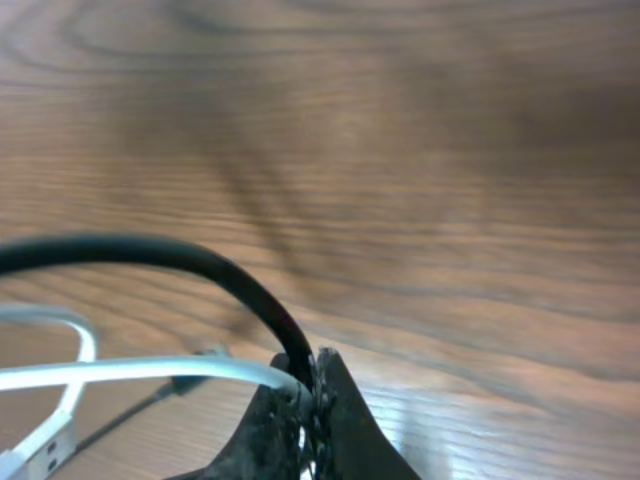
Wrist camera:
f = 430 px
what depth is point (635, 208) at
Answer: 20.2 centimeters.
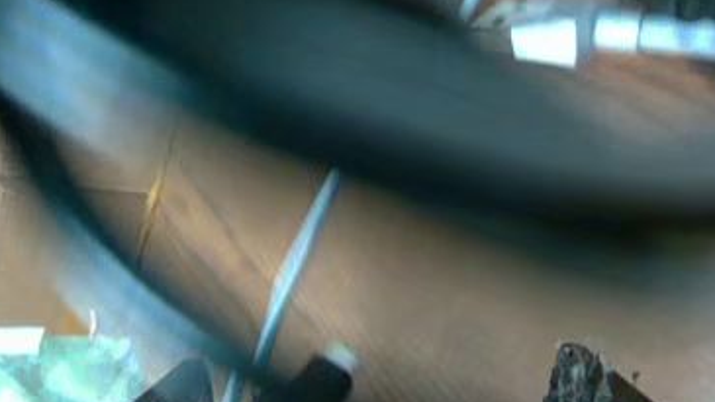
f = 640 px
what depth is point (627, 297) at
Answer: 26.6 centimeters.
